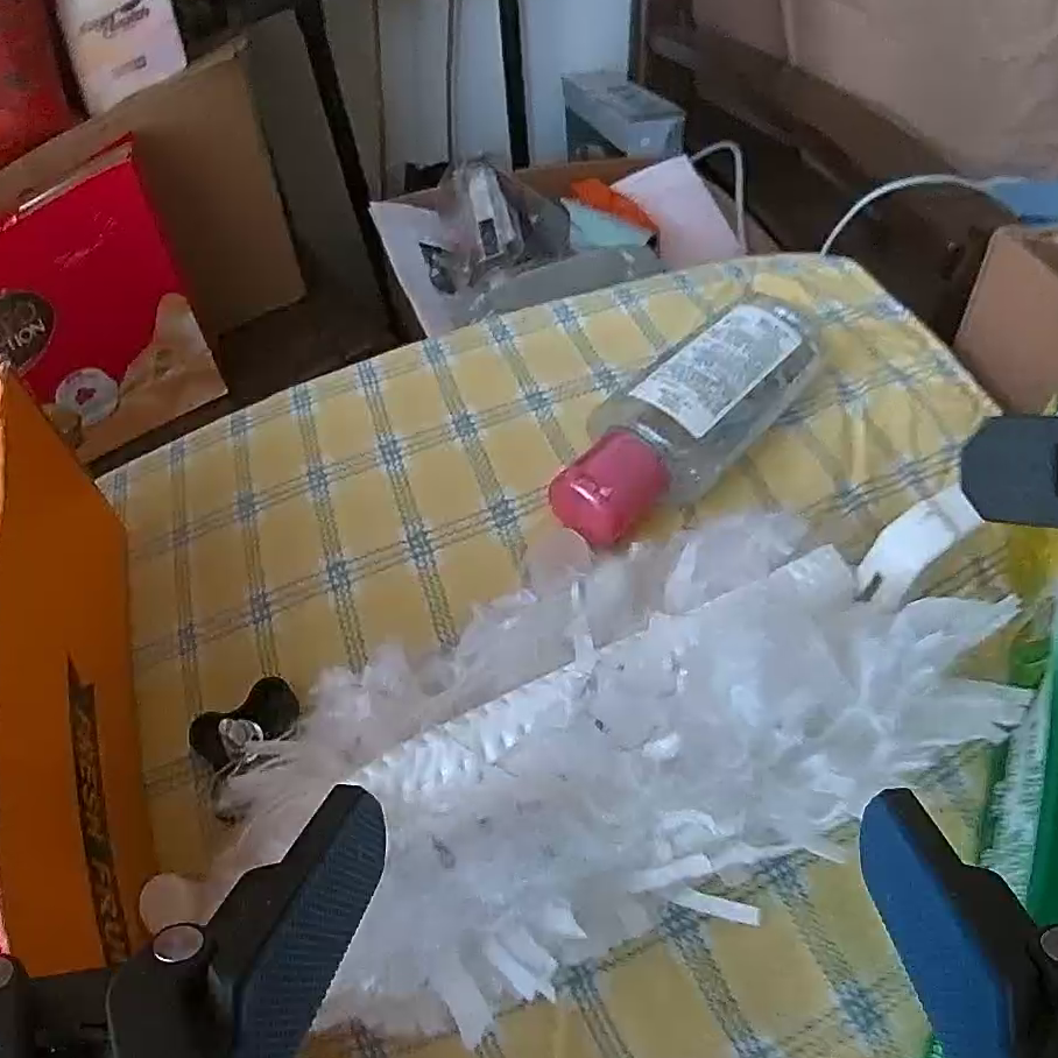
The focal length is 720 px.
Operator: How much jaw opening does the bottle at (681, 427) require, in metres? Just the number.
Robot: 0.041
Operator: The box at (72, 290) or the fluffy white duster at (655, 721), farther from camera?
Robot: box
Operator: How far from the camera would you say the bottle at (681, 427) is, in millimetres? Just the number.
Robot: 220
